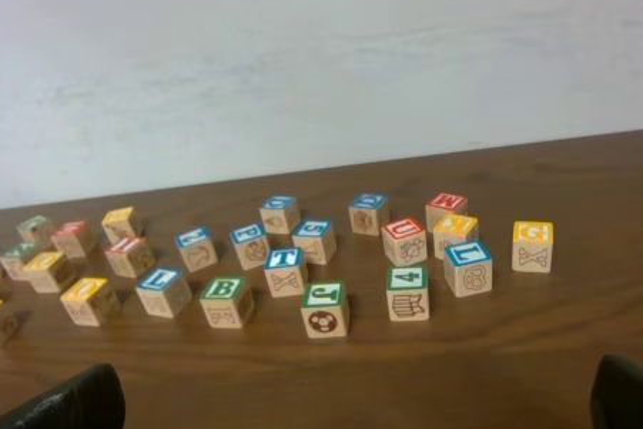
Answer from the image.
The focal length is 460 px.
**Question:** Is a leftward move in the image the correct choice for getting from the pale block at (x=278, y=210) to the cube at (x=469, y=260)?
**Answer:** no

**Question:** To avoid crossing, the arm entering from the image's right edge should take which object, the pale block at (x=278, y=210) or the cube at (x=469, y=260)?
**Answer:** the cube

